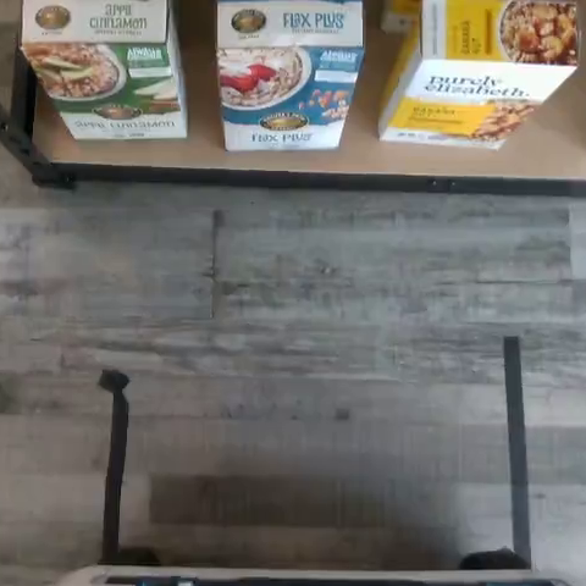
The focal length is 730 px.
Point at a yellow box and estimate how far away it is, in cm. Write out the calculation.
Location: (480, 64)
Edge pixels: (392, 74), (571, 74)
Apparent size = 571 - 392 = 179 px
True size ≈ 16.2 cm
Distance = focal length · true size / apparent size = 730 · 16.2 / 179 = 66.1 cm
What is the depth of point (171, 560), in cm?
84.2
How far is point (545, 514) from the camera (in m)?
0.834
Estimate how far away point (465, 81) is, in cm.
65.3
